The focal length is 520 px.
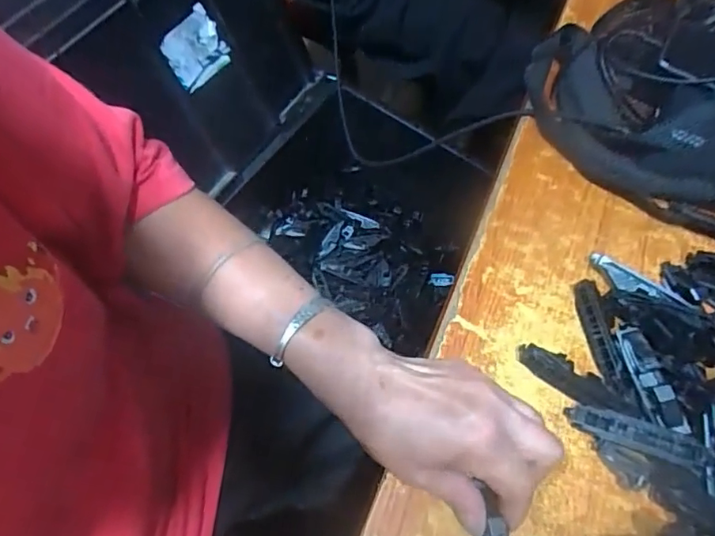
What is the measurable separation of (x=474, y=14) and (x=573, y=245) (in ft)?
1.357

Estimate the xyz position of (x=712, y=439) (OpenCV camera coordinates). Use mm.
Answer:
(222, 108, 345)

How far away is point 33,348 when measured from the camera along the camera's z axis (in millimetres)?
228

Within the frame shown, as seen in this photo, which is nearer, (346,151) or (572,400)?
(572,400)

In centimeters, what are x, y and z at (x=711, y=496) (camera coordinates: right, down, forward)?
(21.8, 14.2, 34.0)

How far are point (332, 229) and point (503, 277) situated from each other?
46.1 cm

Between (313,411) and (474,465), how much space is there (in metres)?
0.193

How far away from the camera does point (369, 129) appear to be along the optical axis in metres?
0.905

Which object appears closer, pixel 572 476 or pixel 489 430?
pixel 489 430

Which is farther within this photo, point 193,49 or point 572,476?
point 193,49

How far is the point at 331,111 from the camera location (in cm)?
88.4

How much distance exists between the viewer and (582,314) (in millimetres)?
405

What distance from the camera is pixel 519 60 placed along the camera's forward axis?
72.9cm

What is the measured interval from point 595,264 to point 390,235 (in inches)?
19.34

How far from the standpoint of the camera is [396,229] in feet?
2.995

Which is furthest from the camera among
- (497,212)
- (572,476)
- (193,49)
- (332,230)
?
(332,230)

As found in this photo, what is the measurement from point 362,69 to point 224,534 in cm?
71.8

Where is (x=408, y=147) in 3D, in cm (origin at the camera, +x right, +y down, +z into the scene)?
(8.4, -20.7, 90.2)

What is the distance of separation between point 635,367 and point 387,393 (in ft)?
0.598

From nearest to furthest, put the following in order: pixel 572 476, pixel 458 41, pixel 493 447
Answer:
pixel 493 447 → pixel 572 476 → pixel 458 41

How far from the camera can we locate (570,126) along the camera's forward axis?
18.84 inches

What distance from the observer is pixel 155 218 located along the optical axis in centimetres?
33.0

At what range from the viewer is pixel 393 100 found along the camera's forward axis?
89.7 centimetres
